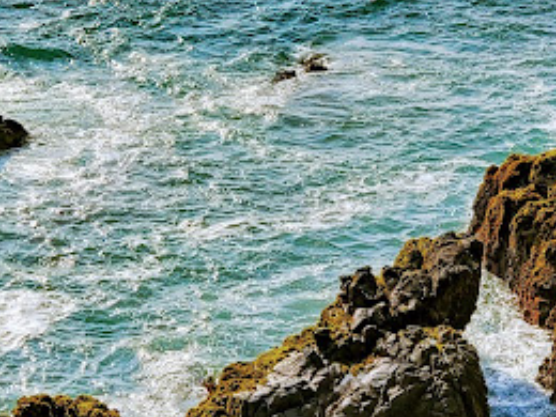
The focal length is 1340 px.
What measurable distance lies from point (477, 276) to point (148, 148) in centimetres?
1174

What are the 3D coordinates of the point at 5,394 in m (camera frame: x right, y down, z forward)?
(-4.55, 3.11, 22.59)

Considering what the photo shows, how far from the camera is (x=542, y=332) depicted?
22.7 metres

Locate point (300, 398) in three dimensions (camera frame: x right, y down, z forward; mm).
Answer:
(301, 2528, 17854)

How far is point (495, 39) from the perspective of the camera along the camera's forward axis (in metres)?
37.2

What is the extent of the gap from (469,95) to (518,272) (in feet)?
34.1

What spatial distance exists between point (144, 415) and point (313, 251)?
6346mm

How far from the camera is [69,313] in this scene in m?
25.0

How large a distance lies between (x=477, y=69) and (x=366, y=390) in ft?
62.5

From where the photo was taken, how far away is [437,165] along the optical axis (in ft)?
99.0

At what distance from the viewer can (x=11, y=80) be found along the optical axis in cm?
3556

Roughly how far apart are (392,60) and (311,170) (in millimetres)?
7052

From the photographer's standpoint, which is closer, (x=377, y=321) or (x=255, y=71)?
(x=377, y=321)

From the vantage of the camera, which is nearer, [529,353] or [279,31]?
[529,353]

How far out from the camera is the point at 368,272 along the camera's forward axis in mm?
21541

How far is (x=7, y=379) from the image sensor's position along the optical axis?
23055mm

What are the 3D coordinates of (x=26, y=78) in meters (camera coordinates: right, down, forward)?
(-6.67, -3.47, 35.73)

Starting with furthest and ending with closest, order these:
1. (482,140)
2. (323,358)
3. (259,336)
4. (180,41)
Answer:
1. (180,41)
2. (482,140)
3. (259,336)
4. (323,358)

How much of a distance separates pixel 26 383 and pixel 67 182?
306 inches

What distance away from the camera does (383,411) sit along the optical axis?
681 inches

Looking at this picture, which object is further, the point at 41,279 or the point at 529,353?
the point at 41,279

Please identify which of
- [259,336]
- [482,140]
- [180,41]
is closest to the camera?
[259,336]

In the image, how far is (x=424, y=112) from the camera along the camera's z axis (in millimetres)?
32835
